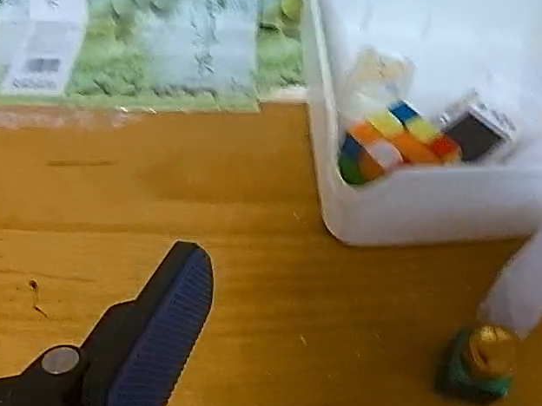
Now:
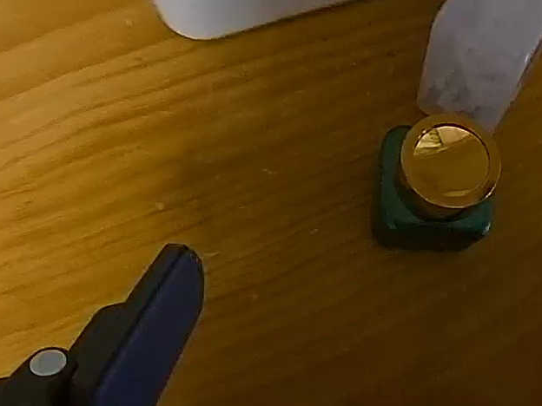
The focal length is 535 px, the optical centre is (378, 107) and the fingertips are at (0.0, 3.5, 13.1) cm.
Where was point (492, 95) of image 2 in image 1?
[523, 321]
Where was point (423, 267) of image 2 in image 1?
out of view
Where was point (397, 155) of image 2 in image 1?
[466, 340]
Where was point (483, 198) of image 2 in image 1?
[508, 373]
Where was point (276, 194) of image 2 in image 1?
[378, 351]
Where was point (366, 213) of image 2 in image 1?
[432, 373]
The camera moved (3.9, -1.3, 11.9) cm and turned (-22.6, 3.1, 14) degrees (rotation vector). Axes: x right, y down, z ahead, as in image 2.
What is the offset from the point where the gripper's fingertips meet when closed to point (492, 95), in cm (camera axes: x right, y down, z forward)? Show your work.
In image 1: (523, 321)
Lens distortion: too large to triangulate
Estimated depth: about 16.0 cm
Right of the camera = (x - centre x) * depth / focal length = (492 - 378) * 16.0 / 535 = 3.4 cm
Down from the camera = (y - centre y) * depth / focal length = (95 - 107) * 16.0 / 535 = -0.4 cm
From the fingertips = (right, down, depth) - fingertips = (3.4, -0.4, 16.0) - (0.0, 3.5, 13.1) = (3.4, -3.9, 2.9) cm
Would the fingertips close on that exact spot? no
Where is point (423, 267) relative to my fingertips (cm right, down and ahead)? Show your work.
In image 1: out of view, so can't triangulate
Estimated depth: about 17.9 cm
Right of the camera: about 1.6 cm
Down from the camera: about 5.5 cm
From the fingertips = (right, down, depth) - fingertips = (1.6, 5.5, 17.9) - (0.0, 3.5, 13.1) = (1.6, 2.0, 4.8) cm
Would the fingertips close on that exact spot? no
